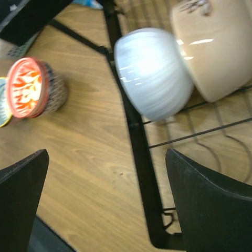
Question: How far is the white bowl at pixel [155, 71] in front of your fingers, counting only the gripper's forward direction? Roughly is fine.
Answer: 10 centimetres.

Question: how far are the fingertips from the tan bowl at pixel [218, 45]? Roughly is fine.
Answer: It measures 14 centimetres.

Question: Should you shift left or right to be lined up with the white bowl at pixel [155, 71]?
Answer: Going by the photo, right.

